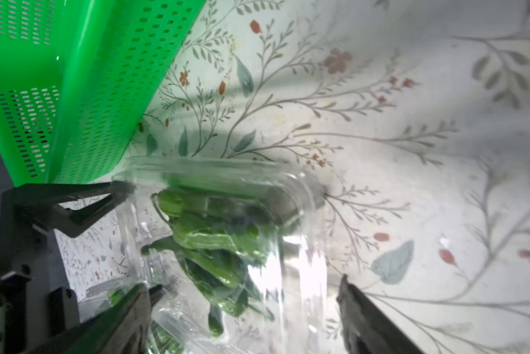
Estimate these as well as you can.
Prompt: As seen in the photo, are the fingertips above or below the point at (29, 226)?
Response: below

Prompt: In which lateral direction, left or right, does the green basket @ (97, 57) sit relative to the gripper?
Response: left

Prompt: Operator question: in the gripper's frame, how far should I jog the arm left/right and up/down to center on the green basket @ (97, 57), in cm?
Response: left: 10.4 centimetres; up: 7.5 centimetres

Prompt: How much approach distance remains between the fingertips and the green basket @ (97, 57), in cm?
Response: 11.1 centimetres

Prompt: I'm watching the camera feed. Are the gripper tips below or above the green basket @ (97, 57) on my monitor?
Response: below

